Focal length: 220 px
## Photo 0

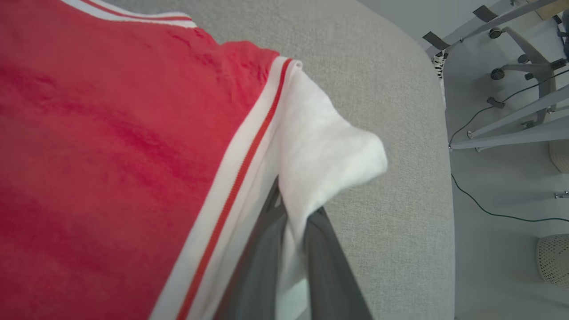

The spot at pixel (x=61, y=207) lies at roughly 10.0 centimetres from the camera.
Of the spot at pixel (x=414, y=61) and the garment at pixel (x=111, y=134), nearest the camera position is the garment at pixel (x=111, y=134).
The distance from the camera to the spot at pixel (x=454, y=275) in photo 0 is 24.1 centimetres.
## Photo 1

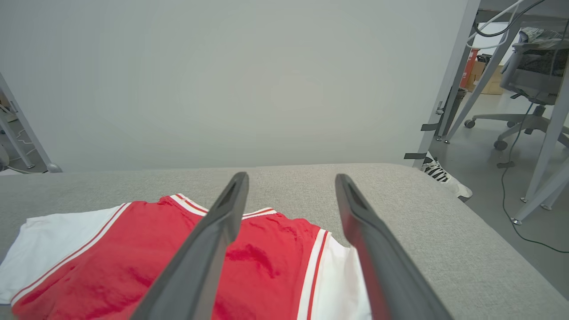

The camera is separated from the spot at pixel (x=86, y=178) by 38.6 centimetres.
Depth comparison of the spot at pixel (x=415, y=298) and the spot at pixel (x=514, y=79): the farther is the spot at pixel (x=514, y=79).
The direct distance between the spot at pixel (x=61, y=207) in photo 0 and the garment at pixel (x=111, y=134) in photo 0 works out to 4.4 centimetres.
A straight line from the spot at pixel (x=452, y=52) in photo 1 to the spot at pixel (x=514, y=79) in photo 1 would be 117.4 centimetres long.
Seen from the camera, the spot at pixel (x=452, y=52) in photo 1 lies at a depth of 46.6 centimetres.
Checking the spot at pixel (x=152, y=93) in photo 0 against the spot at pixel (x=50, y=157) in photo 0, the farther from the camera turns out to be the spot at pixel (x=152, y=93) in photo 0.
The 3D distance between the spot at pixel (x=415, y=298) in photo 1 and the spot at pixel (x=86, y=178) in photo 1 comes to 51.2 centimetres.
